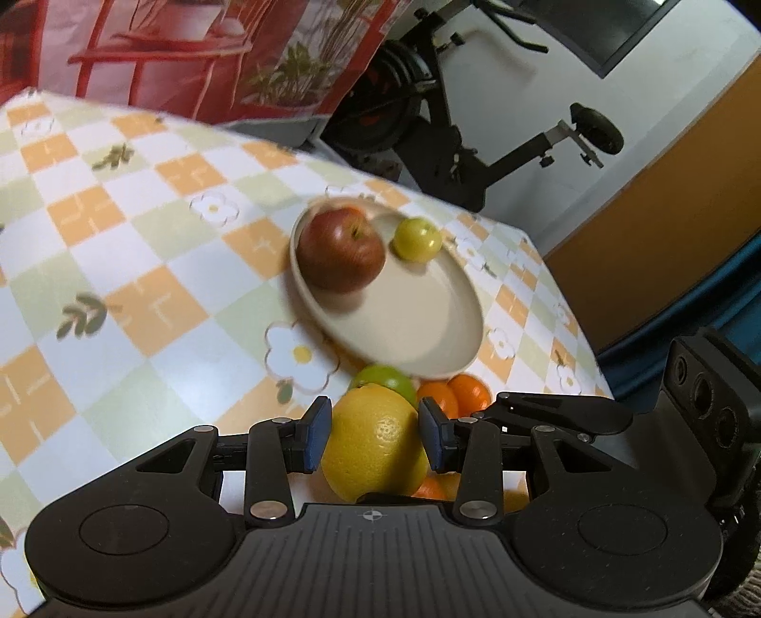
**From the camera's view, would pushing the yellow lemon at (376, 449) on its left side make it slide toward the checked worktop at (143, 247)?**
No

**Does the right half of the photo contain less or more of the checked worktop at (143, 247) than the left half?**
Less

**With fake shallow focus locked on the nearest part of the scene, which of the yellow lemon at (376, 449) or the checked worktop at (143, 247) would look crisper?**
The yellow lemon

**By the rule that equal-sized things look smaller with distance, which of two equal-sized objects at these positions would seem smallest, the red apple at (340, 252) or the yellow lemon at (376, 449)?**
The red apple

